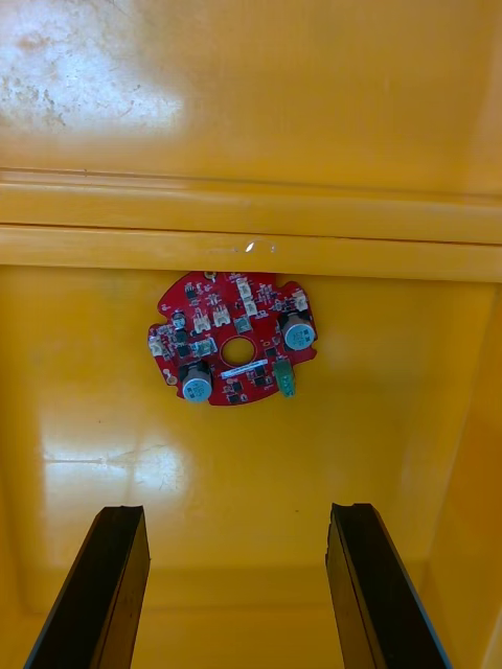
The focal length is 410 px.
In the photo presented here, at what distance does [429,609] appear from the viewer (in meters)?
0.309

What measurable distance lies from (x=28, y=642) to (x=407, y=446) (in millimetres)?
301

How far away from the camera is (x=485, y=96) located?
0.683 feet

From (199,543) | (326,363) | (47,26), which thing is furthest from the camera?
(199,543)

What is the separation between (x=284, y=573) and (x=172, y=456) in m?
0.132

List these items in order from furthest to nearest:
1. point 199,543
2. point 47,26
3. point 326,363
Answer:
1. point 199,543
2. point 326,363
3. point 47,26

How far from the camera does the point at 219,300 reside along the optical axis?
21.9 centimetres

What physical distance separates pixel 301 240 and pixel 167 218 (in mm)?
52

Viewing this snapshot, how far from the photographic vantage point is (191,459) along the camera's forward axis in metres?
0.265

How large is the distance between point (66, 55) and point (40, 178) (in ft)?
0.190

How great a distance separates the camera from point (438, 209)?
6.30 inches

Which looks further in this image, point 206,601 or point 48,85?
point 206,601

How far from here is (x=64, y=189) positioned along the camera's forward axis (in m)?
0.149

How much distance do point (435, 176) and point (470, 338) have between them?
10.0cm

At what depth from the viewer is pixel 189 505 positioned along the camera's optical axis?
0.908ft

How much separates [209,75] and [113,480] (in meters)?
0.242

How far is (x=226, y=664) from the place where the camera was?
0.947 ft

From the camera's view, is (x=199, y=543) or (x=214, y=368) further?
(x=199, y=543)

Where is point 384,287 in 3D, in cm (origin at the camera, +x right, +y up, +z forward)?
(8.2, 2.1, 23.6)

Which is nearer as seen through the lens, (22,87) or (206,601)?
(22,87)

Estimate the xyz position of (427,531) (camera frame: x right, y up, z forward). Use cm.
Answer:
(13.6, -15.2, 29.8)

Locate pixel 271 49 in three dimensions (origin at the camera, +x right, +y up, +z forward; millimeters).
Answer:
(15, 132, 195)

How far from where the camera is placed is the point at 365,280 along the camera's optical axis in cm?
23.4
